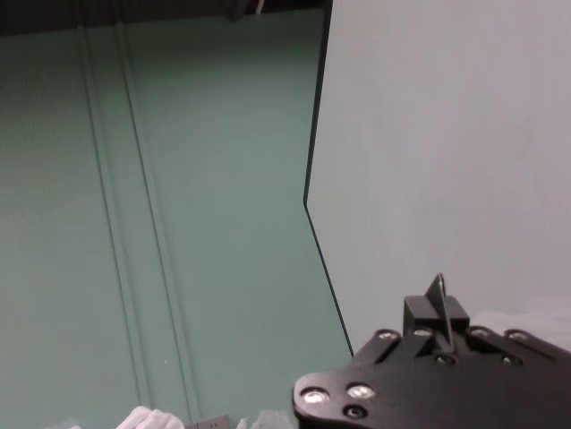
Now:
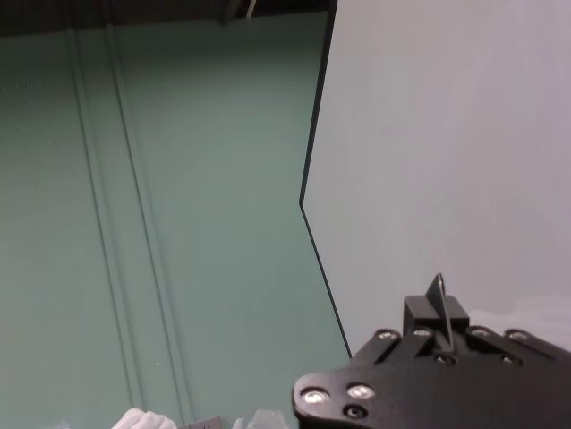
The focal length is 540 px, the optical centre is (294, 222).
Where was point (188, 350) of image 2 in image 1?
[196, 348]
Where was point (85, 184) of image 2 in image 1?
[94, 181]
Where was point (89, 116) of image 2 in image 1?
[99, 114]
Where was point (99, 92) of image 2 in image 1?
[109, 90]
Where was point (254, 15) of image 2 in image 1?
[264, 11]
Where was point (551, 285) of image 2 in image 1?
[547, 292]
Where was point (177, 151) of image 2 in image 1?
[186, 149]
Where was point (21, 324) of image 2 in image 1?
[31, 321]
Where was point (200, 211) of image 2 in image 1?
[209, 209]
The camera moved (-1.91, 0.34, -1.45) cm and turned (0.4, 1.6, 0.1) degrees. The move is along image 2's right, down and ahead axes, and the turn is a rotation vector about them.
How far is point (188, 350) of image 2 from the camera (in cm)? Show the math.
In image 1: (196, 348)
Lens distortion: small
Without the rotation = (196, 348) rotated by (-0.4, -1.6, -0.1) degrees = (180, 353)
Parallax in x = 180 - 188 = -8 px, too small to triangulate
Depth by eye ≈ 143.7 cm
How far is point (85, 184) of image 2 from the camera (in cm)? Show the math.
In image 1: (94, 181)
Lens distortion: small
Without the rotation = (94, 181) rotated by (-0.4, -1.6, -0.1) degrees = (77, 185)
Parallax in x = 77 - 85 = -8 px, too small to triangulate
Depth by eye ≈ 157.5 cm
